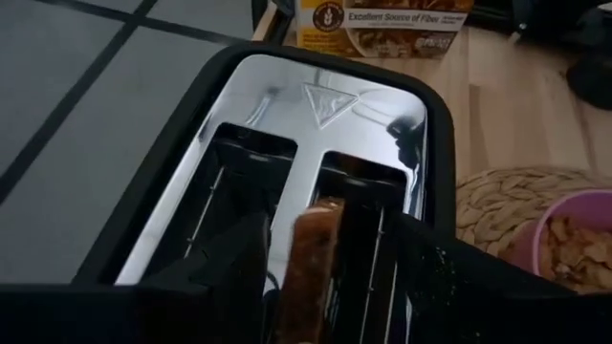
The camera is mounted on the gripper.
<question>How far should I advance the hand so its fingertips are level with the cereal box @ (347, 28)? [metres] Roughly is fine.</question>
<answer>roughly 0.31 m</answer>
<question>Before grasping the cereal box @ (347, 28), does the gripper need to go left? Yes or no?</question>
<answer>no</answer>
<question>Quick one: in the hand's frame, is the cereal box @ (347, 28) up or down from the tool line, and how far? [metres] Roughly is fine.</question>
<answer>up 0.09 m</answer>
